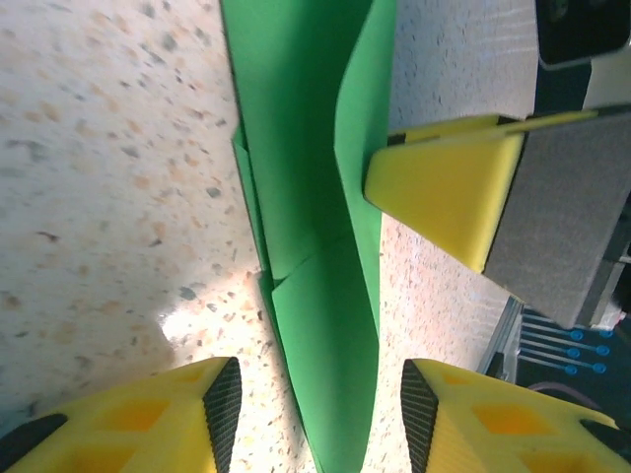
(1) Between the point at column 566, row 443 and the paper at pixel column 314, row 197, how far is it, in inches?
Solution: Approximately 3.6in.
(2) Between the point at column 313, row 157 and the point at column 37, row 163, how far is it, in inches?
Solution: Approximately 3.0in.
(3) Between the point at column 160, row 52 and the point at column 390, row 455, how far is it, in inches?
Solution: Approximately 9.5in.
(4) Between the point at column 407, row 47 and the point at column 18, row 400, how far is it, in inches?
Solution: Approximately 7.5in.
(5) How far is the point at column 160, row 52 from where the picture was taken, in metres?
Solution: Estimated at 0.082m.
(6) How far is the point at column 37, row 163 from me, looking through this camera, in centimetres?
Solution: Close to 6.7cm.
